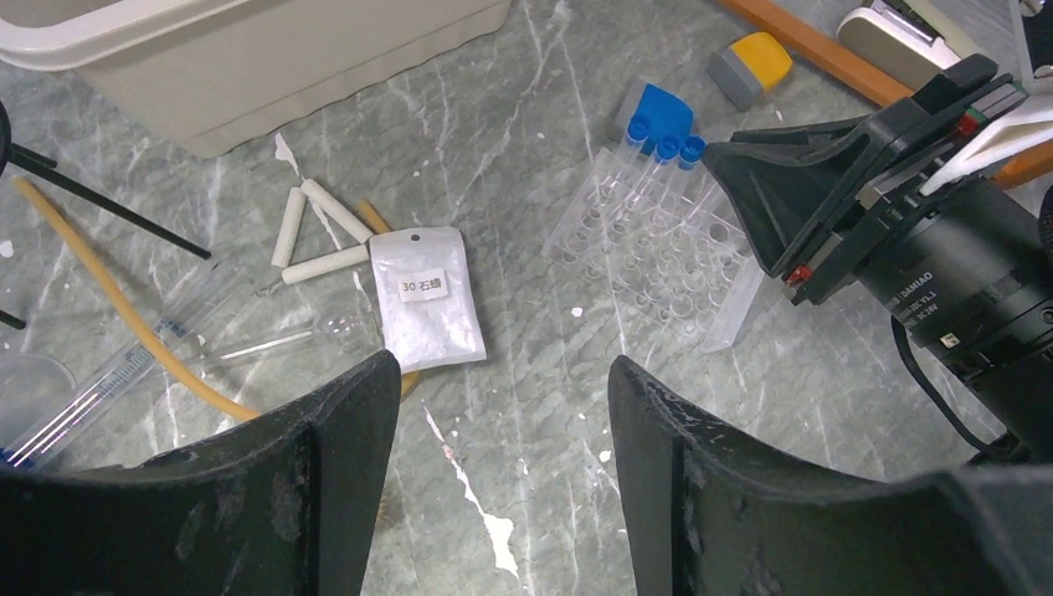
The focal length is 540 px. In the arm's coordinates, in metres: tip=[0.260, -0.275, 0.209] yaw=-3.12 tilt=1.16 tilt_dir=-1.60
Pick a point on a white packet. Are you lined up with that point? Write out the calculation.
White packet: pixel (432, 334)
Going straight down, the gripper lands at: (479, 411)
Error right in the image ~ -0.030 m
Error up in the image ~ 0.044 m
Image right, in the arm's axes = (cos(yaw), sin(yaw)) = (cos(-3.12), sin(-3.12)) = (-1.000, -0.022)
Image up, in the arm's axes = (-sin(yaw), cos(yaw)) = (0.022, -1.000)
Move = error right * image right + error up * image up = -0.030 * (-1.000, -0.022) + 0.044 * (0.022, -1.000) = (0.031, -0.043) m
Goal = tip + move = (0.260, -0.275) + (0.031, -0.043) = (0.291, -0.318) m
Length of the move = sqrt(0.031**2 + (-0.043)**2) = 0.053 m
Lined up (within 0.02 m)? 0.053 >= 0.02, so no
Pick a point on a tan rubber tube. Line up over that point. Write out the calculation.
Tan rubber tube: pixel (176, 369)
Going straight down, the gripper lands at: (479, 411)
Error right in the image ~ -0.171 m
Error up in the image ~ 0.018 m
Image right, in the arm's axes = (cos(yaw), sin(yaw)) = (cos(-3.12), sin(-3.12)) = (-1.000, -0.022)
Image up, in the arm's axes = (-sin(yaw), cos(yaw)) = (0.022, -1.000)
Move = error right * image right + error up * image up = -0.171 * (-1.000, -0.022) + 0.018 * (0.022, -1.000) = (0.171, -0.014) m
Goal = tip + move = (0.260, -0.275) + (0.171, -0.014) = (0.431, -0.289) m
Length of the move = sqrt(0.171**2 + (-0.014)**2) = 0.172 m
Lined up to begin with (within 0.02 m)? 0.172 >= 0.02, so no
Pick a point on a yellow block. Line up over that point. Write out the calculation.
Yellow block: pixel (758, 50)
Going straight down, the gripper lands at: (479, 411)
Error right in the image ~ 0.198 m
Error up in the image ~ 0.266 m
Image right, in the arm's axes = (cos(yaw), sin(yaw)) = (cos(-3.12), sin(-3.12)) = (-1.000, -0.022)
Image up, in the arm's axes = (-sin(yaw), cos(yaw)) = (0.022, -1.000)
Move = error right * image right + error up * image up = 0.198 * (-1.000, -0.022) + 0.266 * (0.022, -1.000) = (-0.192, -0.270) m
Goal = tip + move = (0.260, -0.275) + (-0.192, -0.270) = (0.068, -0.545) m
Length of the move = sqrt((-0.192)**2 + (-0.270)**2) = 0.331 m
Lined up to begin with (within 0.02 m)? 0.331 >= 0.02, so no
